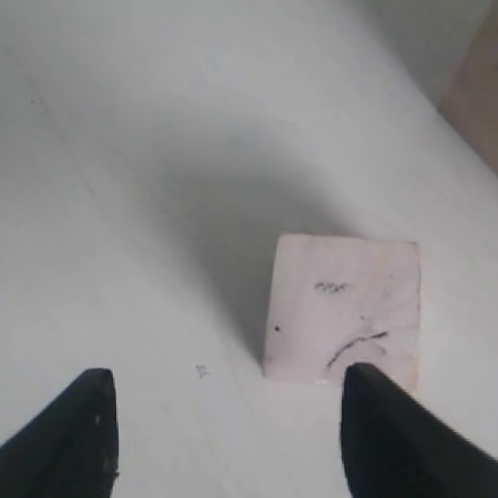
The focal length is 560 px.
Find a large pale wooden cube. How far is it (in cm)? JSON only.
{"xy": [344, 295], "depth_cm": 15.4}
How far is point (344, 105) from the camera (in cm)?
21.0
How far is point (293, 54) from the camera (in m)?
0.218
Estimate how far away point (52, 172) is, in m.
0.222
